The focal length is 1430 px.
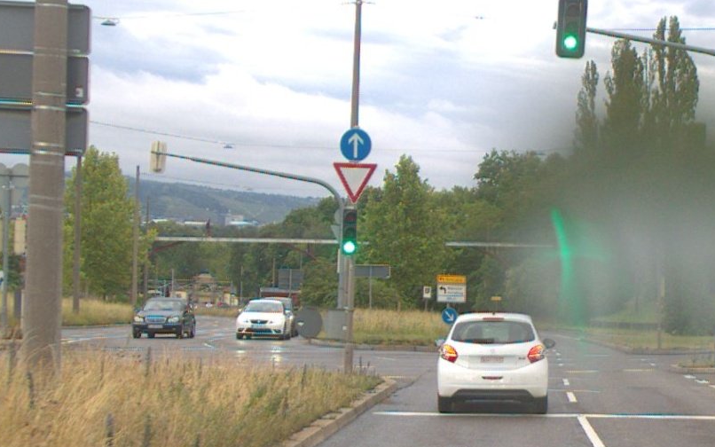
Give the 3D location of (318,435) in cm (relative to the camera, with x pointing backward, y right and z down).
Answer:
(-1623, -44, 228)

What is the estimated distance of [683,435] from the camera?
57.3ft

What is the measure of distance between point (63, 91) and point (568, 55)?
11666 millimetres

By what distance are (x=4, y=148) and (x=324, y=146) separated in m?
11.6

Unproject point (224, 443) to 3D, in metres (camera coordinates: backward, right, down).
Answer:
(-12.77, -1.16, 1.86)

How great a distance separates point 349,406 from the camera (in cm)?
2045

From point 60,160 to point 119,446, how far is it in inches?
233

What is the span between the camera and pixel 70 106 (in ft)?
52.1

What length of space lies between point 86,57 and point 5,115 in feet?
3.45

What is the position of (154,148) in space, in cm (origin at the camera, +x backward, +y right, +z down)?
(-4926, -673, -237)

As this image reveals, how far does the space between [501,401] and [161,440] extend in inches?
424

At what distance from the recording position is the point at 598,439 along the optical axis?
16.9 metres

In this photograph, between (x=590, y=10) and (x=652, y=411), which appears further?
(x=590, y=10)

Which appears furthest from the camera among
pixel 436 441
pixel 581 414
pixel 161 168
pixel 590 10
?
pixel 161 168

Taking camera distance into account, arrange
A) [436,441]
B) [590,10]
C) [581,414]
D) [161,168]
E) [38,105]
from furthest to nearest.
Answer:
[161,168]
[590,10]
[581,414]
[436,441]
[38,105]

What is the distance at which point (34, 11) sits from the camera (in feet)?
52.2

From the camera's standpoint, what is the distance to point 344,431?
1807 centimetres

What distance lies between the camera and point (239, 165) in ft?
162

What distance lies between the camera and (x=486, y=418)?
66.1 ft

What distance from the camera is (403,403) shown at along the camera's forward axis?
2341 cm

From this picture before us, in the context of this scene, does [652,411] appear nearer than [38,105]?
No

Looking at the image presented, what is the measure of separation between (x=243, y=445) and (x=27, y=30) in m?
5.54

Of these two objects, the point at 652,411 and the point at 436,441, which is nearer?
the point at 436,441
